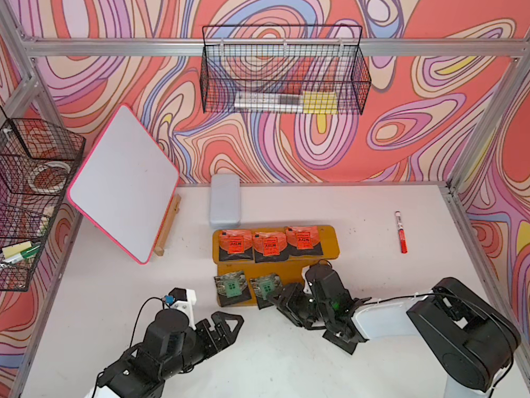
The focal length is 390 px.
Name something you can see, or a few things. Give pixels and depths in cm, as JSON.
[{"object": "white plastic box", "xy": [226, 188], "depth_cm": 119.3}, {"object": "wooden whiteboard stand", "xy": [169, 227], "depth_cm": 105.4}]
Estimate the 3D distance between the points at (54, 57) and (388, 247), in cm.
99.0
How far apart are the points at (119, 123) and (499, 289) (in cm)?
108.9
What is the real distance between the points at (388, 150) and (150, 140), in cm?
70.7
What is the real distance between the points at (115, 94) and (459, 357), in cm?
96.9
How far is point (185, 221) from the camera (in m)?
1.130
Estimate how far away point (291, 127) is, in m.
1.112
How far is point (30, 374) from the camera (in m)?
0.869
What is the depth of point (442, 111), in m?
1.071
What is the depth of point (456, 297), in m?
0.540
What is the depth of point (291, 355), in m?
0.885
